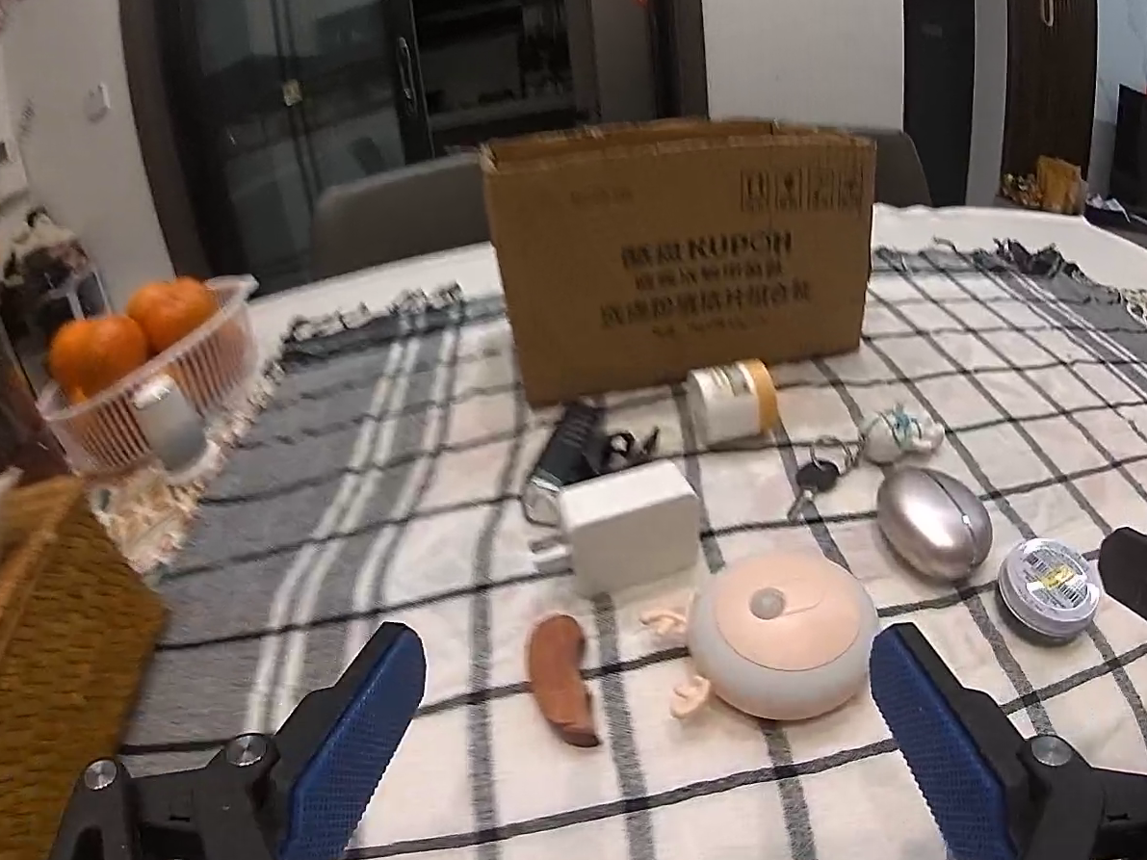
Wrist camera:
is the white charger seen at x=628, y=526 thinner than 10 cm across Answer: Yes.
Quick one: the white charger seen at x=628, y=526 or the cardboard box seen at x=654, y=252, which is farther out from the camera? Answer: The cardboard box is further.
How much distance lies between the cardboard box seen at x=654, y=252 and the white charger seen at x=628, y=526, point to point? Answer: Just about 16.4 cm.
